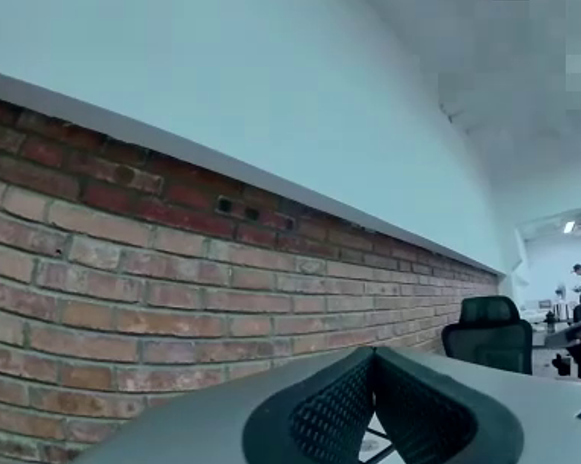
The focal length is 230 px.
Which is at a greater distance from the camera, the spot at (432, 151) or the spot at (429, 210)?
the spot at (432, 151)

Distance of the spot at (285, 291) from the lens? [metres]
0.632 m

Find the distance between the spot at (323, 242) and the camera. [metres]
0.739 m

